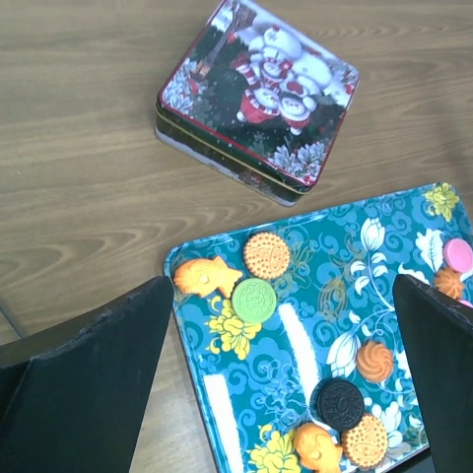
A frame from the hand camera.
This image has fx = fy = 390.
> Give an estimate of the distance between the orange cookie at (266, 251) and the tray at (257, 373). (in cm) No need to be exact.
about 12cm
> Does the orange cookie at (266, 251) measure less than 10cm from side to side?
yes
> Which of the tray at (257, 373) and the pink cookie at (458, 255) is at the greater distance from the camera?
the pink cookie
